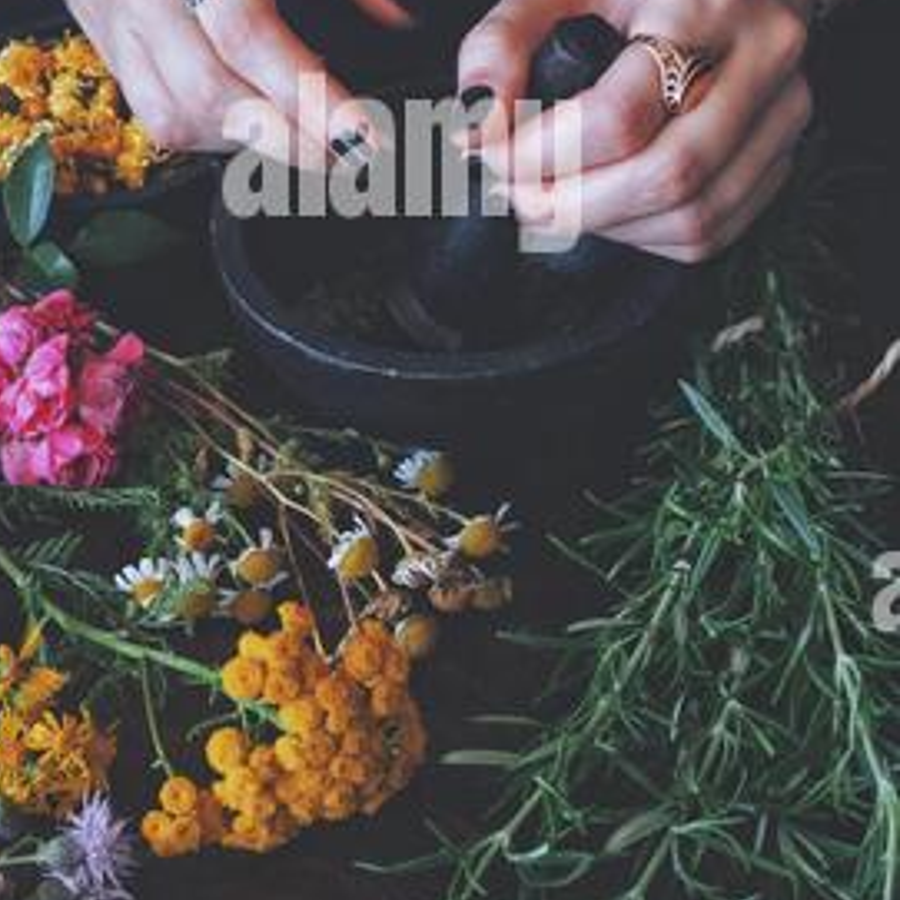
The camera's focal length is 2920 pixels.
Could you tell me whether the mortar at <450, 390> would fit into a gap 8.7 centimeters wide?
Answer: no
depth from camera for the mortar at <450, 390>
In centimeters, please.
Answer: 93.5 centimeters
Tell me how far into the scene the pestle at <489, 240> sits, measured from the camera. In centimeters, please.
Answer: 97.7 centimeters
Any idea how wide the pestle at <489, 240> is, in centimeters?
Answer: 4.7 centimeters
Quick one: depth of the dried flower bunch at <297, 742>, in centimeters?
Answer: 88.1 centimeters
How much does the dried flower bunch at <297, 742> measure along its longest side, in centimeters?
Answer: 9.6 centimeters
